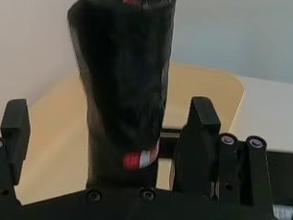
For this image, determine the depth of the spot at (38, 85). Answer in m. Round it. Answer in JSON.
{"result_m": 0.59}

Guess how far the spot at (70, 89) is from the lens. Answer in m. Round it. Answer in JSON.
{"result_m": 0.59}

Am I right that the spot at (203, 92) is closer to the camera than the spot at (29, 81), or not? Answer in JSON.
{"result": false}

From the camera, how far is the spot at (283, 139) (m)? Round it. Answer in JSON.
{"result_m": 0.69}

